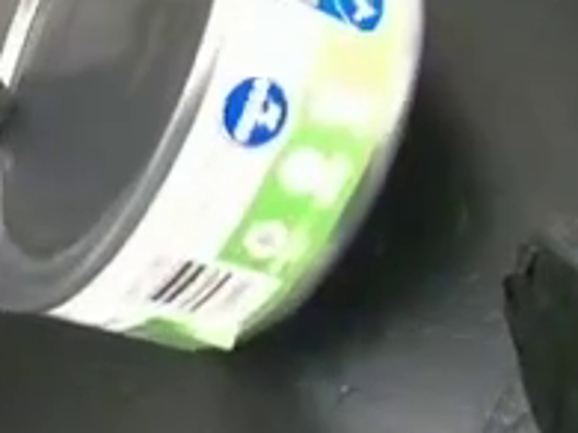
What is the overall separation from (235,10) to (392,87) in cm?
2.9

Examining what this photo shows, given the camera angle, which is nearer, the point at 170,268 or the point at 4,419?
the point at 170,268

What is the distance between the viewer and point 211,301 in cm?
14.0

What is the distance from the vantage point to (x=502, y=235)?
0.553ft

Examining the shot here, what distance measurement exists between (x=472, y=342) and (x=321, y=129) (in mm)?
52

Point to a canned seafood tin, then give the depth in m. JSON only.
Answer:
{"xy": [194, 69], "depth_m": 0.121}

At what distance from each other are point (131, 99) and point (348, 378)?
0.061 metres

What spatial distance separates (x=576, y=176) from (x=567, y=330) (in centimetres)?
7.5

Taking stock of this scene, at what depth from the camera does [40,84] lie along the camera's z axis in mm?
167

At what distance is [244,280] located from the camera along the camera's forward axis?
5.47 inches

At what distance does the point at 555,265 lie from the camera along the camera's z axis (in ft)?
0.328

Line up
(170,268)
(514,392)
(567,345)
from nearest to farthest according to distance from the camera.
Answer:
(567,345) → (170,268) → (514,392)

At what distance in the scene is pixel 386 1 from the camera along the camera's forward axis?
0.136 metres

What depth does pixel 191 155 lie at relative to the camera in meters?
0.122

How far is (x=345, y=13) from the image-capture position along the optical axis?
0.130 m

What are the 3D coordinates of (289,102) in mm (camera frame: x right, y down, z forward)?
(0, -15, 126)

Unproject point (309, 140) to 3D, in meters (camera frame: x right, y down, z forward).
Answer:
(0.002, -0.010, 0.130)

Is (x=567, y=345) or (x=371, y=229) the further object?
(x=371, y=229)
